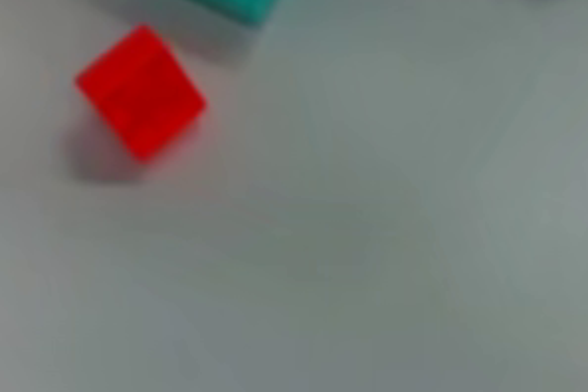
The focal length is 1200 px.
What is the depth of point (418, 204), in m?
0.208
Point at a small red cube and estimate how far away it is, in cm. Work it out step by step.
Pixel: (137, 86)
Opposite edges: (109, 50), (177, 135)
Size in the image = √((177 - 109)² + (135 - 50)²) = 109 px
True size ≈ 1.8 cm
Depth = focal length · true size / size in the image = 1200 · 1.8 / 109 = 19.8 cm
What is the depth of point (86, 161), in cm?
21.3
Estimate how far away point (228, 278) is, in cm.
20.8
